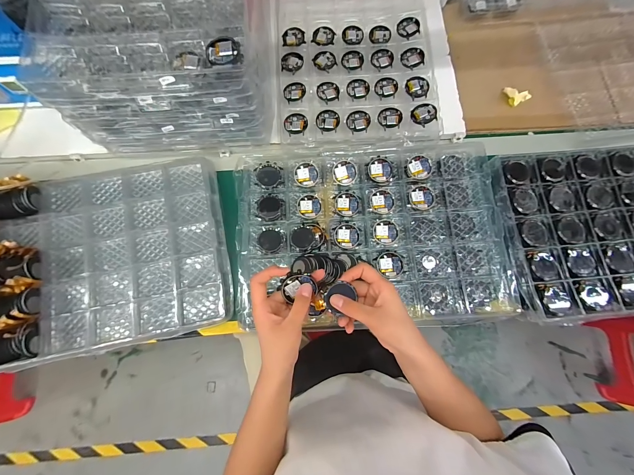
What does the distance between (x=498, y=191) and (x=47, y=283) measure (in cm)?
80.4

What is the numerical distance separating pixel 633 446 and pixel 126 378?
203.2 cm

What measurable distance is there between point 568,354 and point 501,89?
118.1cm

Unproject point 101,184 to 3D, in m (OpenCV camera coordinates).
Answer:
(-0.397, -0.097, 0.490)

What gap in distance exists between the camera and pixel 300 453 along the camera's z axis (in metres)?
0.323

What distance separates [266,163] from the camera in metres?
0.480

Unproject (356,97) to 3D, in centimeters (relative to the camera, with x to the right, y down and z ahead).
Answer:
(7.6, -27.1, 51.5)

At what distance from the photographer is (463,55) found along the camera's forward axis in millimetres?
595

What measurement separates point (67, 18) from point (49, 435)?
1482 millimetres

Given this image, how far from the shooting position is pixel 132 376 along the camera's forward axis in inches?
43.81

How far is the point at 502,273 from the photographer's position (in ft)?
1.443

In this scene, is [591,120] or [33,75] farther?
[591,120]

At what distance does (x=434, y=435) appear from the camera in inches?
11.87

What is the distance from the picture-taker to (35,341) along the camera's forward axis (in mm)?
412

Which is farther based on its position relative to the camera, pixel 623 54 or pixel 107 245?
pixel 623 54

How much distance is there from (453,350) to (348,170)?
1.038 metres

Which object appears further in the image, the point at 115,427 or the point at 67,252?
the point at 115,427

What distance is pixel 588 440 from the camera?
1.046m

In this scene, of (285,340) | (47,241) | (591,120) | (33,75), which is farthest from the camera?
(591,120)

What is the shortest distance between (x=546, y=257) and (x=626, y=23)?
649mm

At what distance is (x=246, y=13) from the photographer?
0.373 metres

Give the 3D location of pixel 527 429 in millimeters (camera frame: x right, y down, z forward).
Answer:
(255, 233, 323)

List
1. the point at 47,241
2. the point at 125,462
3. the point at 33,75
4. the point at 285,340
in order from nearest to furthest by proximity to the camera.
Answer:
the point at 285,340 → the point at 33,75 → the point at 47,241 → the point at 125,462
